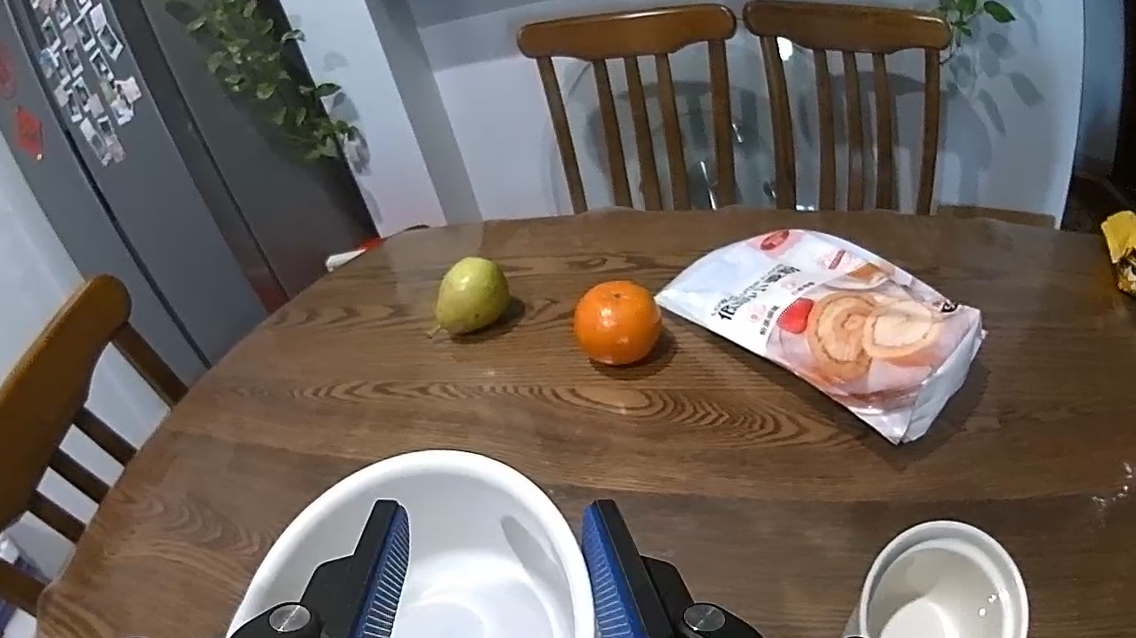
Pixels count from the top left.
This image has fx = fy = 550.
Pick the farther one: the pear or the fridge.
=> The fridge.
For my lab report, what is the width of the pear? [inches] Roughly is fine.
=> 2 in.
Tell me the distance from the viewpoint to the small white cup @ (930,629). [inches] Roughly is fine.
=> 7 in.
